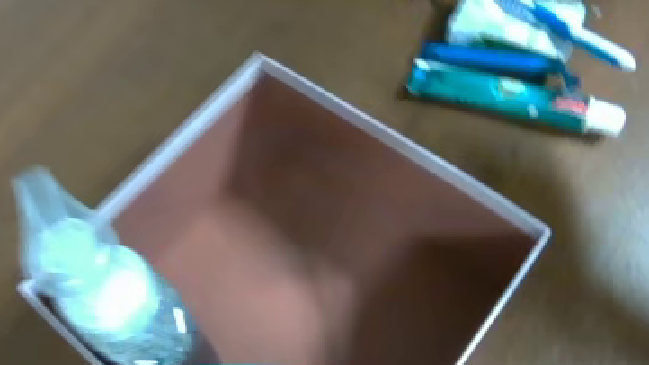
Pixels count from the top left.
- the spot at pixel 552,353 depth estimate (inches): 14.1
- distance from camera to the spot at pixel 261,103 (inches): 14.8
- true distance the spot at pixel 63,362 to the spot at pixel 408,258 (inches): 9.2
